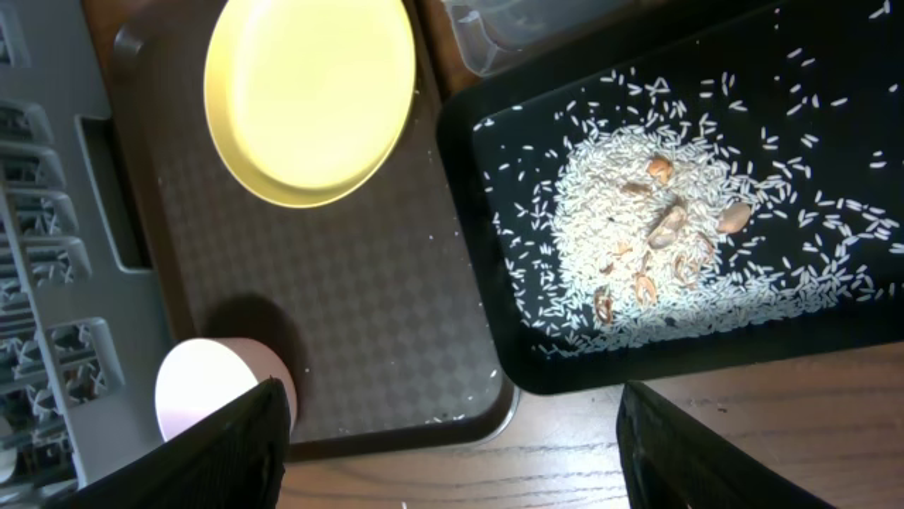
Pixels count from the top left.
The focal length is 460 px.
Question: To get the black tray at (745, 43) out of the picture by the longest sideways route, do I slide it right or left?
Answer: Left

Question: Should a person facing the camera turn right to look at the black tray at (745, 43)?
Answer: No

